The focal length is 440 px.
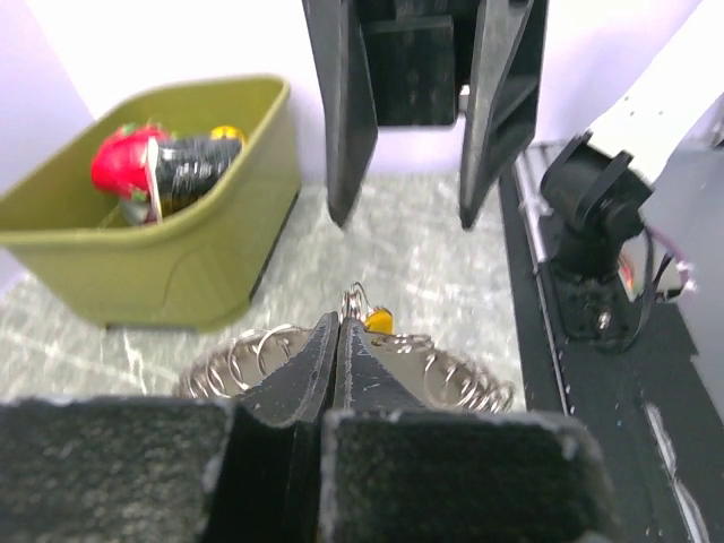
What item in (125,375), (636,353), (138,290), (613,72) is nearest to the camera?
(636,353)

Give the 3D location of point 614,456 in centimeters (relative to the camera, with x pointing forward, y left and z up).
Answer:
(35.4, -20.5, -14.7)

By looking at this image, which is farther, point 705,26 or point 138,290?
point 138,290

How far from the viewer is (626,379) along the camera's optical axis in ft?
1.306

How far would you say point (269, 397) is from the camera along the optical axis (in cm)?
8.0

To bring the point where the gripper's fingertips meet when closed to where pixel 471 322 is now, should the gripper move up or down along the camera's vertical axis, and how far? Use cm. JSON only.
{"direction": "down", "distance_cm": 3.4}

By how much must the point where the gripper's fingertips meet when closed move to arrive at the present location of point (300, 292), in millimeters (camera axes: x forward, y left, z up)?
(401, 69, -5)

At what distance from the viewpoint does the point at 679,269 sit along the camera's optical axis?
1.561 feet

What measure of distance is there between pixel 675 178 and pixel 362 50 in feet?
1.965

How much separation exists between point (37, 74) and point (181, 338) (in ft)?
1.643

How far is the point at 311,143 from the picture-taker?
757 millimetres

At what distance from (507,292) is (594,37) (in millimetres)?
387

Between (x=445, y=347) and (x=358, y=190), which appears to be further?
(x=445, y=347)

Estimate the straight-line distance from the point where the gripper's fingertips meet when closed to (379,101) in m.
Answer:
0.123

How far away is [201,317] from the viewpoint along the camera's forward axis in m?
0.492

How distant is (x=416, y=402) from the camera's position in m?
0.080

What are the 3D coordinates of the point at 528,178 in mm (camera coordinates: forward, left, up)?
(652, -249, 142)

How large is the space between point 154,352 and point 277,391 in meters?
0.489

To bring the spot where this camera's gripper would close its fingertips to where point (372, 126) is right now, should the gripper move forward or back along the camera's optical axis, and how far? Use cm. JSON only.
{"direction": "forward", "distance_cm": 5.6}

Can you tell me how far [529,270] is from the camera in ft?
1.712

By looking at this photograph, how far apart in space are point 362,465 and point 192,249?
42.9cm

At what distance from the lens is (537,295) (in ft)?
1.615

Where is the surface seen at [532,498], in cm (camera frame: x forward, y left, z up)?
(2.9, -1.1, -1.5)

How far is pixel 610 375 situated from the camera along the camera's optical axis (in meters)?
0.404

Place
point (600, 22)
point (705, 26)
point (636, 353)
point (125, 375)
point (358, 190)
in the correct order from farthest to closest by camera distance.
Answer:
1. point (600, 22)
2. point (125, 375)
3. point (636, 353)
4. point (705, 26)
5. point (358, 190)

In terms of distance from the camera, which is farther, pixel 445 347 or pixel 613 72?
pixel 613 72

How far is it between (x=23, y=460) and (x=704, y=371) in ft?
1.628
